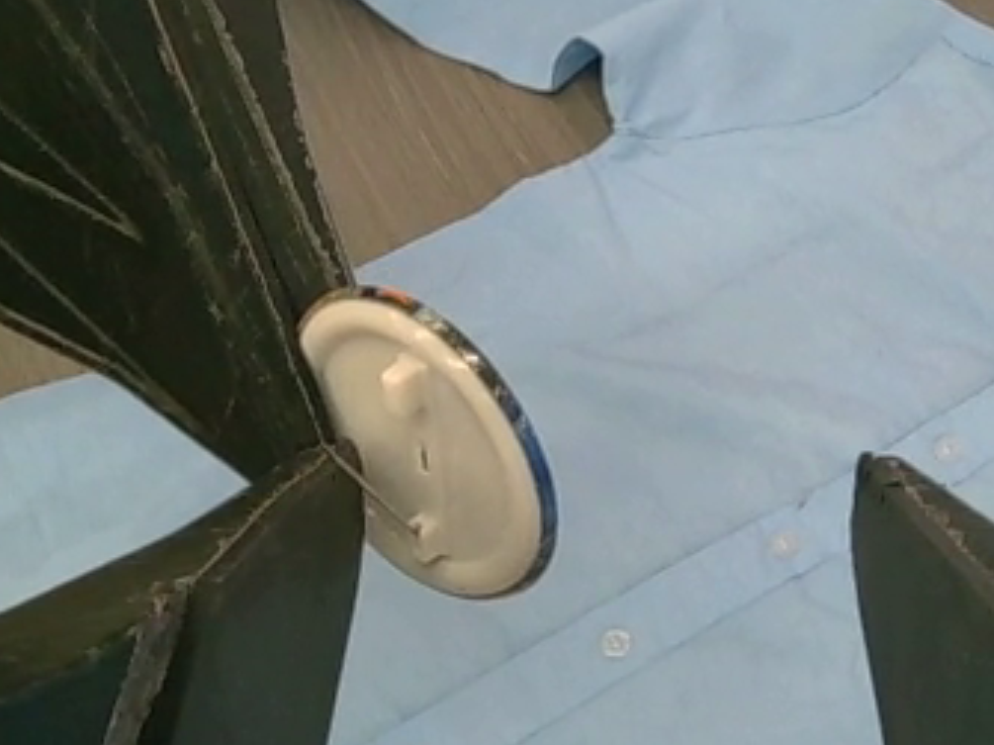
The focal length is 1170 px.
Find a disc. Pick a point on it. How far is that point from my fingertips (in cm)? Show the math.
Where the fingertips would meet: pixel (602, 483), depth ≈ 14.9 cm
Disc: pixel (458, 479), depth ≈ 14.1 cm
Ahead = object depth - fingertip depth = 14.1 - 14.9 = -0.8 cm
Right of the fingertips ≈ -1.7 cm
Down from the fingertips ≈ -0.2 cm
Distance = sqrt(ahead^2 + right^2 + down^2) = sqrt((-0.8)^2 + (-1.7)^2 + (-0.2)^2) = 1.9 cm
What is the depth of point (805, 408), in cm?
52.8
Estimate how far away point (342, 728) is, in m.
0.438
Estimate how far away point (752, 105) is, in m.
0.615
